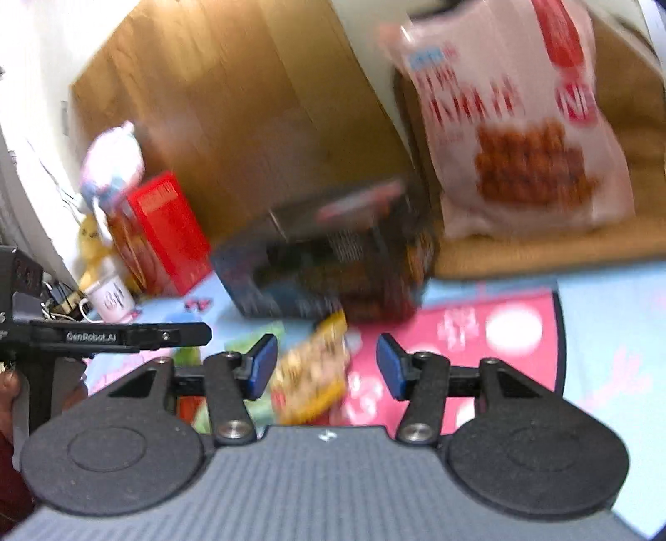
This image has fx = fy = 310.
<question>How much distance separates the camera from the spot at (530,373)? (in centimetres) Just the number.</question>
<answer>14.2</answer>
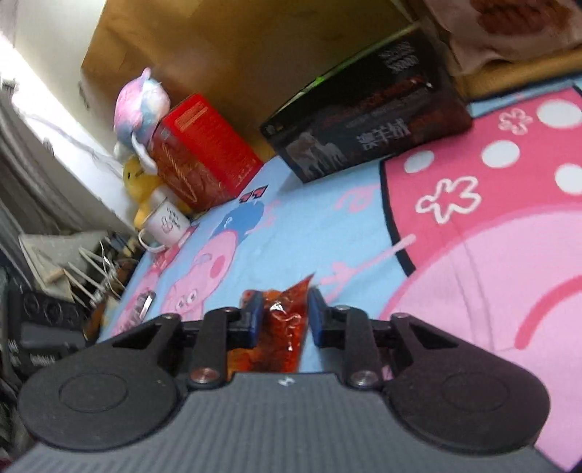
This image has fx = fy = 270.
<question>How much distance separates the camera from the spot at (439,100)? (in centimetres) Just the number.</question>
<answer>15.5</answer>
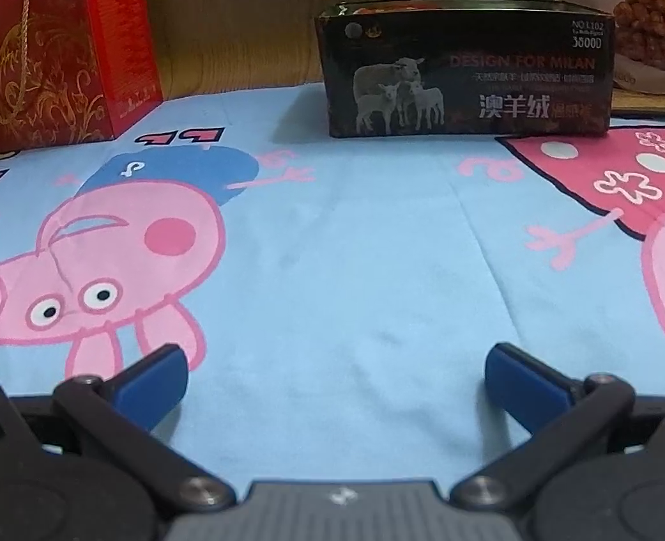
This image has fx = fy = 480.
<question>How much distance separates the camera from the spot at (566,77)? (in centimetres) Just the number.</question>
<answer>26.3</answer>
